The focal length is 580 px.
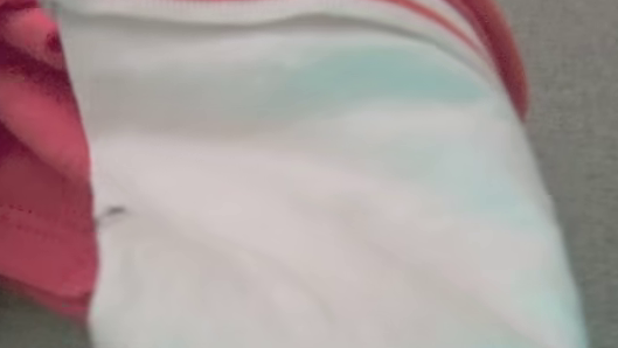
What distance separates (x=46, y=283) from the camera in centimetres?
13.4

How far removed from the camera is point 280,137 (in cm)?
9.9

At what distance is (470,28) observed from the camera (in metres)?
0.12

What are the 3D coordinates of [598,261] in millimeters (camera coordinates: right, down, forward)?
(76, 24, 165)

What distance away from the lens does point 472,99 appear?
11.0 cm

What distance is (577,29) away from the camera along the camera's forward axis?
220mm

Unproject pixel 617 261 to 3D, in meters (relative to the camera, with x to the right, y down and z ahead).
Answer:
(0.081, 0.024, 0.165)

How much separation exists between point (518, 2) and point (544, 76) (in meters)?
0.04

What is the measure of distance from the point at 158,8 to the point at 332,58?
0.03m

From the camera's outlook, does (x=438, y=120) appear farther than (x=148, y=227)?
Yes

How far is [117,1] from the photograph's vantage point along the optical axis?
10.1 cm

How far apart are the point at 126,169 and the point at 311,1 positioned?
4.1 cm

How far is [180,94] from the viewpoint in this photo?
10.0cm

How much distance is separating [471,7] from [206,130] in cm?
5.7

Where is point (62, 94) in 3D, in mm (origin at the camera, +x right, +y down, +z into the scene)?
(-55, -18, 127)

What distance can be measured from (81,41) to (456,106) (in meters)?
0.07

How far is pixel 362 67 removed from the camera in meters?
0.10

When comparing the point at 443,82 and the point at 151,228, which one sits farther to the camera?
the point at 443,82

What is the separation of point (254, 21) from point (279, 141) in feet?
0.07

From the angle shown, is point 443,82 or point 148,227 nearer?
point 148,227

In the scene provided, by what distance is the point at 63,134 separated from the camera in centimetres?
12.1
